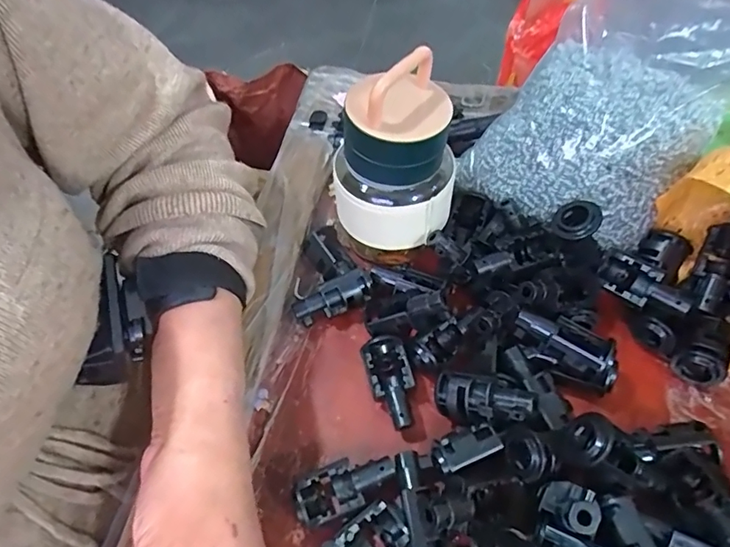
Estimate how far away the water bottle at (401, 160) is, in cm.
30.3
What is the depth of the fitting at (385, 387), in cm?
29.0
